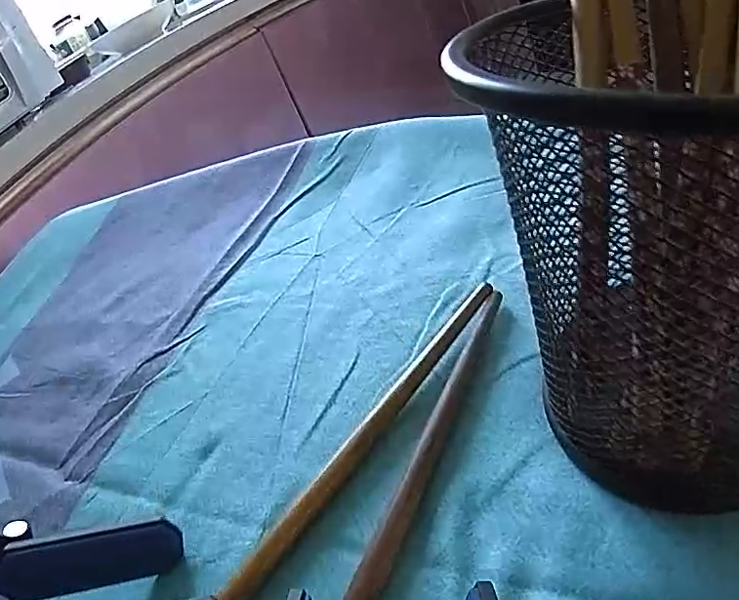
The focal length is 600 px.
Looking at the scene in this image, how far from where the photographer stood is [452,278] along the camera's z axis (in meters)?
0.210

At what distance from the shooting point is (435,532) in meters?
0.134

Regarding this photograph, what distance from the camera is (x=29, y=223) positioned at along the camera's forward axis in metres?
0.634

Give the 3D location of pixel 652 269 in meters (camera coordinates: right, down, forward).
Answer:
(0.045, -0.007, 0.089)

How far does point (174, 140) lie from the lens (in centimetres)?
82.5

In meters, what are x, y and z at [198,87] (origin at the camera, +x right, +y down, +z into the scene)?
(-0.257, -0.341, 0.866)

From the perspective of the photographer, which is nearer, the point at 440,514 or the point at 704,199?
the point at 704,199

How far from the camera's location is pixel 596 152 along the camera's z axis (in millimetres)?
84

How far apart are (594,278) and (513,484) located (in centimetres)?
6.1

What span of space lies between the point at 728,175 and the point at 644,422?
0.058m

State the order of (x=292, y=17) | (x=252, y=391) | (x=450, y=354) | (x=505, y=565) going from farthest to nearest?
(x=292, y=17) > (x=252, y=391) > (x=450, y=354) > (x=505, y=565)

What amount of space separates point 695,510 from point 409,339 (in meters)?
0.104

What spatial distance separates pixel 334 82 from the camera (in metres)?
1.190

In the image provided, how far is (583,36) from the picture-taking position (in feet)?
0.395

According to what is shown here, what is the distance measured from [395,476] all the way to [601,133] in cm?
10.4

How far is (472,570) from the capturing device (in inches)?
4.81

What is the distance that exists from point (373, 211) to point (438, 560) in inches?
6.76

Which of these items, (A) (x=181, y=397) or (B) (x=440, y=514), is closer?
(B) (x=440, y=514)

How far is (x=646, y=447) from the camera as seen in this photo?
0.113m

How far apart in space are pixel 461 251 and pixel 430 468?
0.320 feet

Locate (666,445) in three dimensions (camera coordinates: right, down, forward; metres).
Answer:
(0.061, 0.027, 0.110)

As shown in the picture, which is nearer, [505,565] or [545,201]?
[545,201]

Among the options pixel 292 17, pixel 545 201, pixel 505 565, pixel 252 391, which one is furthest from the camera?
pixel 292 17
